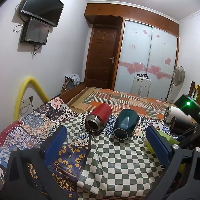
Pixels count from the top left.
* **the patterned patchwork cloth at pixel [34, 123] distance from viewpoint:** 333 millimeters
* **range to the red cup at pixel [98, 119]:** 259 millimeters
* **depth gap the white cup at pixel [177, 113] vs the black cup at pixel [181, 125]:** 50 millimeters
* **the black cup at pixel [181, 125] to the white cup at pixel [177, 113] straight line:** 67 millimeters
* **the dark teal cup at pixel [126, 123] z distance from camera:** 240 millimeters
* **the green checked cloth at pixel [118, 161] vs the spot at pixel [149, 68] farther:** the spot at pixel [149, 68]
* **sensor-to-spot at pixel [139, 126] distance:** 328 millimeters
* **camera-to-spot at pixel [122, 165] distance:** 167 millimeters
